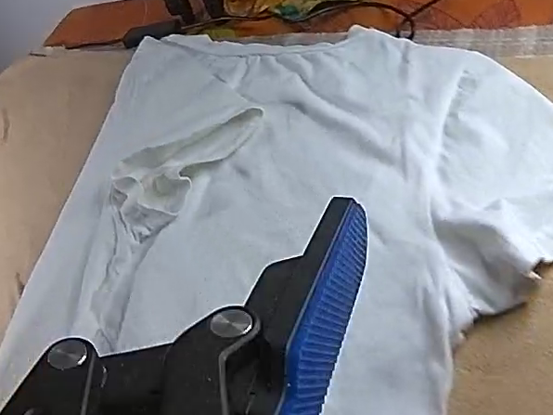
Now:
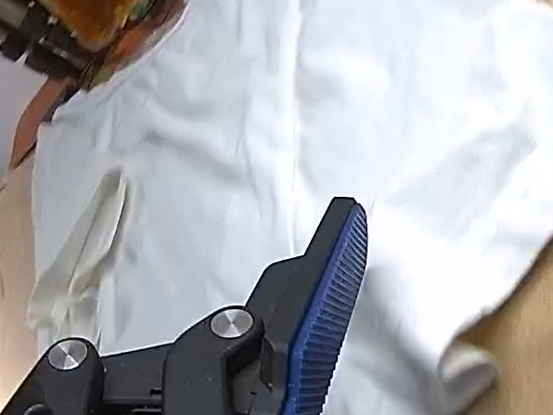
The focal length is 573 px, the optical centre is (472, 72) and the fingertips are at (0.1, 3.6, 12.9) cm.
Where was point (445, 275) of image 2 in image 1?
[524, 243]
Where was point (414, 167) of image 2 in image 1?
[519, 193]
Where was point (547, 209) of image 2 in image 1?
out of view
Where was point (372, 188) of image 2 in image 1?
[487, 195]
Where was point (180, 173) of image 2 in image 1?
[321, 136]
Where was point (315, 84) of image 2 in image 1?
[462, 131]
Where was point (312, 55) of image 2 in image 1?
[464, 115]
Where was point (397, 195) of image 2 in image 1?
[509, 199]
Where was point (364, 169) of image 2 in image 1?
[481, 186]
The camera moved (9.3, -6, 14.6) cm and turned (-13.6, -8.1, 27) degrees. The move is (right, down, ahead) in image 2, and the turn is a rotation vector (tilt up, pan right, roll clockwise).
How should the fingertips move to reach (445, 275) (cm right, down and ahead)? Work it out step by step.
In image 1: (524, 243)
Lens distortion: small
Without the rotation = (524, 243) rotated by (13.6, 8.1, -27) degrees = (643, 49)
Parallax in y = 49 - 275 = -226 px
Pixels from centre = 49 - 72 = -23 px
Depth = (focal length * move down - pixels from centre * move ahead) / parallax = (573 * (-6) - (-23) * 14.6) / (-226) = (-3438 - (-335.8)) / (-226) = -3102.2 / (-226) = 13.7 cm
Right of the camera: about -0.7 cm
Down from the camera: about 5.1 cm
Offset = (right, down, depth) - fingertips = (-0.7, 5.1, 13.7) - (0.1, 3.6, 12.9) = (-0.8, 1.5, 0.8) cm
Between the fingers? maybe
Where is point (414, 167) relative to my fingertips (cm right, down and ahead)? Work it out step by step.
In image 1: (519, 193)
Lens distortion: small
Without the rotation = (519, 193) rotated by (13.6, 8.1, -27) degrees = (617, 8)
Parallax in x = 617 - 414 = 203 px
Pixels from centre = 617 - 472 = 145 px
Depth = (focal length * move right - pixels from centre * move ahead) / parallax = (573 * 9.3 - 145 * 14.6) / 203 = (5328.9 - 2117) / 203 = 3211.9 / 203 = 15.8 cm
Right of the camera = (x - centre x) * depth / focal length = (414 - 472) * 15.8 / 573 = -1.6 cm
Down from the camera = (y - centre y) * depth / focal length = (167 - 72) * 15.8 / 573 = 2.6 cm
Offset = (right, down, depth) - fingertips = (-1.6, 2.6, 15.8) - (0.1, 3.6, 12.9) = (-1.7, -1.0, 2.9) cm
Between the fingers? no
